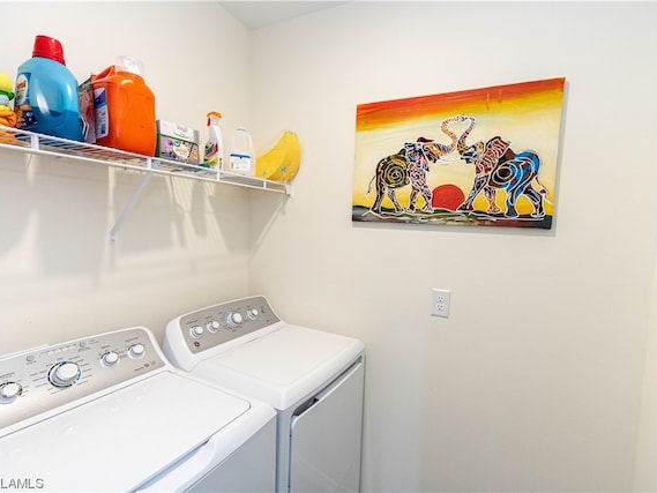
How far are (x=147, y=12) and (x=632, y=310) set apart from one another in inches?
82.7

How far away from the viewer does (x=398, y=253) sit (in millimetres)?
1483

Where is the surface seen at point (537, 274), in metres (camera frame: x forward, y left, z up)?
(1.23, -0.79, -0.10)

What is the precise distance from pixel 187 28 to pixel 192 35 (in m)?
0.03

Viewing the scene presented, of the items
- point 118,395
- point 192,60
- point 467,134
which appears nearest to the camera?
point 118,395

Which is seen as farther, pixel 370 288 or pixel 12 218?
pixel 370 288

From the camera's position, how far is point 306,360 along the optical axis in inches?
50.7

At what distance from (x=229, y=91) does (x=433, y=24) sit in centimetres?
102

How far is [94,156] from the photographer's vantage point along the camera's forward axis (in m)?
1.08

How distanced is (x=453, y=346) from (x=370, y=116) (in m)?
1.07

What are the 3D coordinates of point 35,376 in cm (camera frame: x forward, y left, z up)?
(95, 82, -36)

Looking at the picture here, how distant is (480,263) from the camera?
133 cm

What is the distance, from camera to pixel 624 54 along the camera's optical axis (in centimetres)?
107

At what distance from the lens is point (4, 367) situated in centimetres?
92

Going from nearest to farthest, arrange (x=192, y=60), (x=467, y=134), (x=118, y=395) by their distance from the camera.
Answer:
(x=118, y=395)
(x=467, y=134)
(x=192, y=60)

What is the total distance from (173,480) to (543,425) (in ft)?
4.22

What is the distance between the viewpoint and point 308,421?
1142 millimetres

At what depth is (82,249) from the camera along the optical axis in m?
1.20

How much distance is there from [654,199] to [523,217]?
14.7 inches

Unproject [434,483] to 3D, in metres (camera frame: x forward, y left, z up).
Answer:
(1.47, -0.48, -1.06)

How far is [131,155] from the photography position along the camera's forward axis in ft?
3.38

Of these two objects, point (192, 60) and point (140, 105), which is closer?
point (140, 105)
